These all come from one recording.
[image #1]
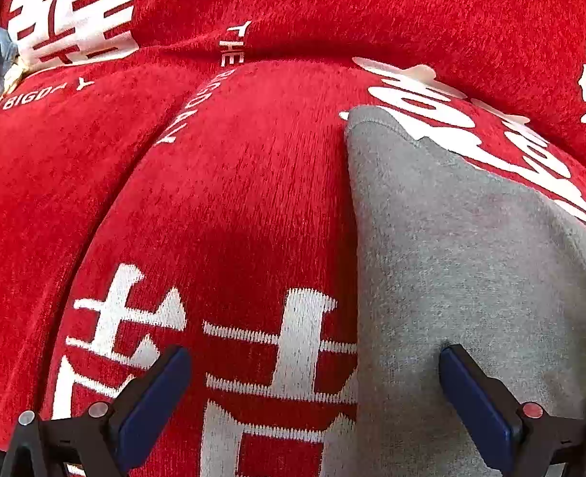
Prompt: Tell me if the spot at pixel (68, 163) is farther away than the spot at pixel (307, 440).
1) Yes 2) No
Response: 1

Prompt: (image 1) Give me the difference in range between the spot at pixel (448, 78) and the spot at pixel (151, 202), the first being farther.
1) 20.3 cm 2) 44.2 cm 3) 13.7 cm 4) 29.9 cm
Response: 3

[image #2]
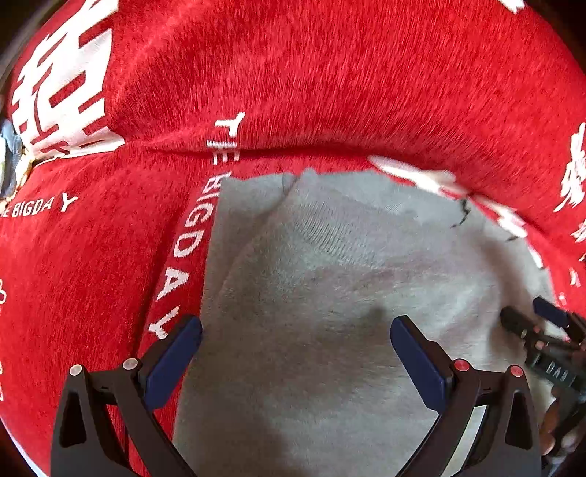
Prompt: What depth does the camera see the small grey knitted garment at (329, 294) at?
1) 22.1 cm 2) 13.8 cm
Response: 2

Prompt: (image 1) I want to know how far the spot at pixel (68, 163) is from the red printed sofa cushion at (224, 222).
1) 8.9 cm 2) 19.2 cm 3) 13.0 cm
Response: 2

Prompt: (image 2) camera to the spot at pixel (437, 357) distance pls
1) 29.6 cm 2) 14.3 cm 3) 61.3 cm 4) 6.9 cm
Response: 4

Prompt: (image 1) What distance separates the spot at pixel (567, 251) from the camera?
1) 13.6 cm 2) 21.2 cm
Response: 1

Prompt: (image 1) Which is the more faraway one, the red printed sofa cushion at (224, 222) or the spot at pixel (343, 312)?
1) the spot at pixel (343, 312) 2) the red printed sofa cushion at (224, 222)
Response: 2

